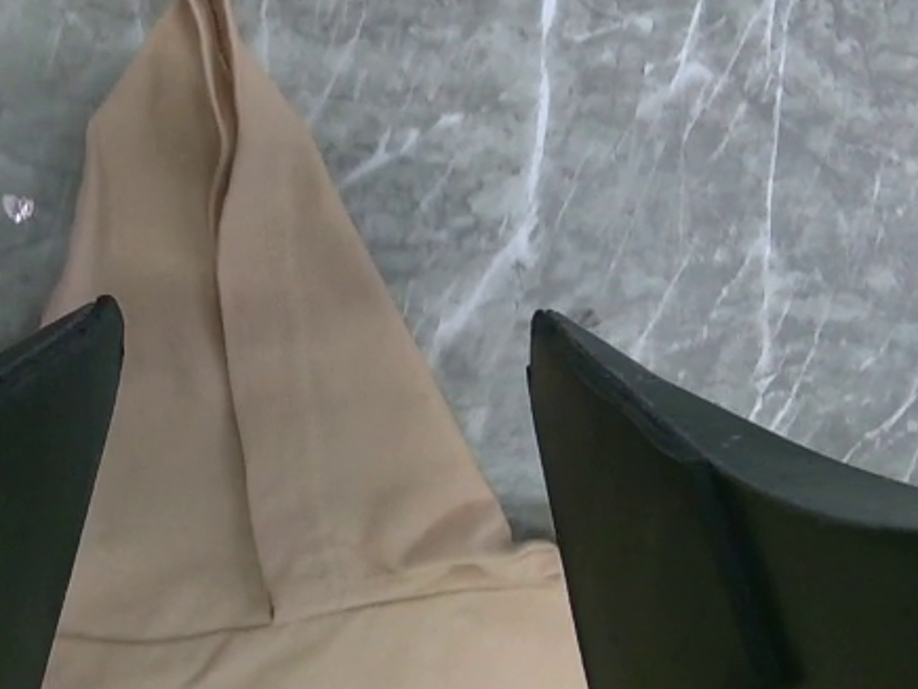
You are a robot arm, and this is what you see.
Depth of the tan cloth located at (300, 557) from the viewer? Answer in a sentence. From where the picture was taken, the tan cloth located at (300, 557) is about 235 mm away.
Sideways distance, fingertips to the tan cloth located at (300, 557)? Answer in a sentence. The sideways correction needed to align the end effector with the tan cloth located at (300, 557) is 10 mm left.
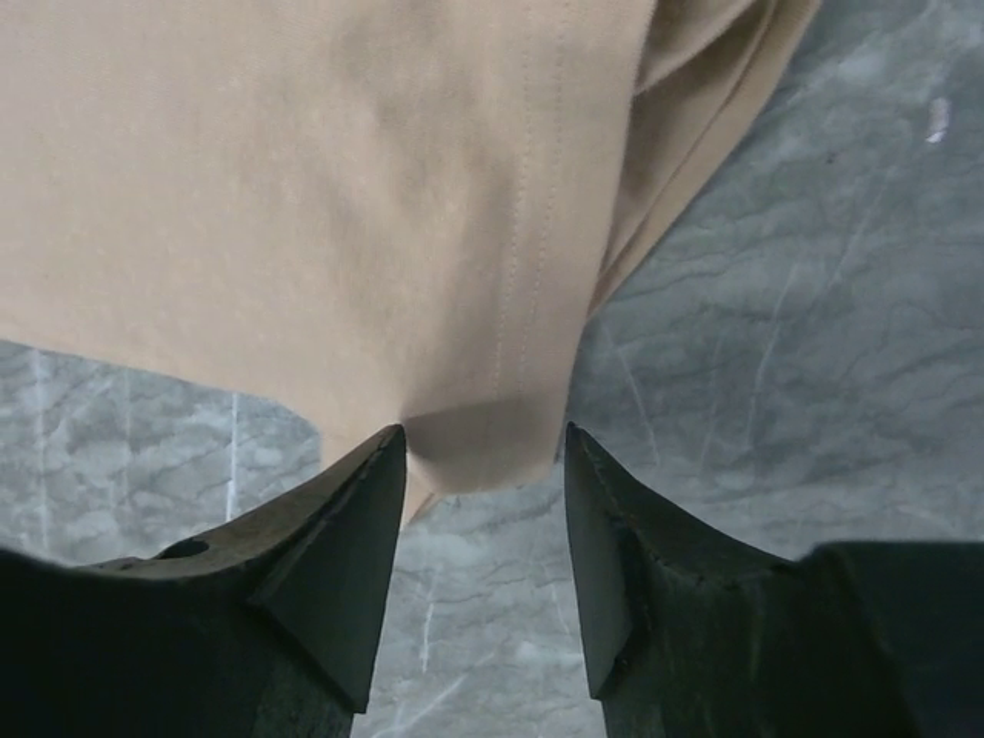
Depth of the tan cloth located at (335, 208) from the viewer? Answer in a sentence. From where the picture was taken, the tan cloth located at (335, 208) is about 139 mm away.
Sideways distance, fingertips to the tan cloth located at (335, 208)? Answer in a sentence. The sideways correction needed to align the end effector with the tan cloth located at (335, 208) is 34 mm left.
